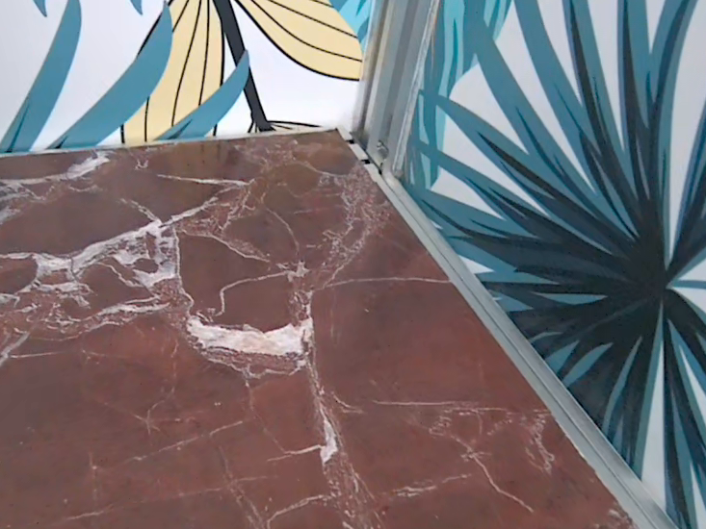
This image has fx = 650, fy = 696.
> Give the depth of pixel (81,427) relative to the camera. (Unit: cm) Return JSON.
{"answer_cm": 26.7}
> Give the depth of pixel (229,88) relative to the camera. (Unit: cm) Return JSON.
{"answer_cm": 49.7}
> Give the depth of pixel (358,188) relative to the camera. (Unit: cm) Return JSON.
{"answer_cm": 45.3}
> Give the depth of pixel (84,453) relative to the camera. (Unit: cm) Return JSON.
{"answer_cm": 25.8}
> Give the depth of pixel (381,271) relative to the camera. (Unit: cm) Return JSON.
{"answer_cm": 38.9}
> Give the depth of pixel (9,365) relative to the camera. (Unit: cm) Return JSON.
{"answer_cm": 28.4}
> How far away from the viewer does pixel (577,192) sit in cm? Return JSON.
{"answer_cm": 39.0}
